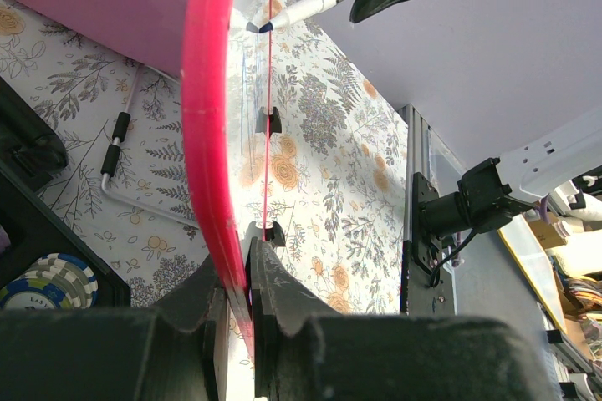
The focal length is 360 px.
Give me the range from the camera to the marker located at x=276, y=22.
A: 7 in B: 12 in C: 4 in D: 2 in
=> A
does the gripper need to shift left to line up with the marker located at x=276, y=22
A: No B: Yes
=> A
